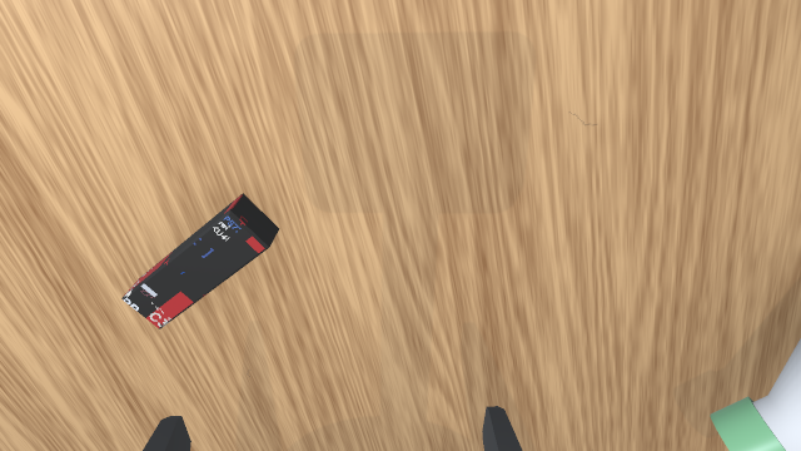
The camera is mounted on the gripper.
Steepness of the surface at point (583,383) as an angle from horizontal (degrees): 0
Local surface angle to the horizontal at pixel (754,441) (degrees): 69
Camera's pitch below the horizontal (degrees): 61
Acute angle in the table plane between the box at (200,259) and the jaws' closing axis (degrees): 39
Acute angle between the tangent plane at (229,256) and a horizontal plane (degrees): 0
